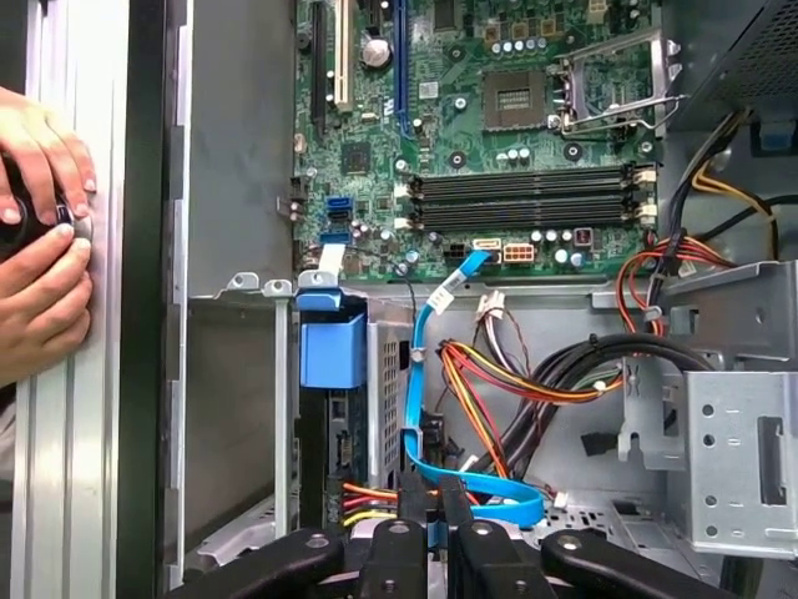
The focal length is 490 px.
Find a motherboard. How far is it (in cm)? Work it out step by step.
Location: (466, 125)
Edge pixels: (294, 141), (656, 141)
Size in the image = 656 − 294 = 362 px
True size ≈ 24.5 cm
Depth = focal length × true size / size in the image = 490 × 24.5 / 362 = 33.2 cm
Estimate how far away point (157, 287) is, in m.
0.204
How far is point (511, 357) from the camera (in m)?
0.307
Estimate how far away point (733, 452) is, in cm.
16.4
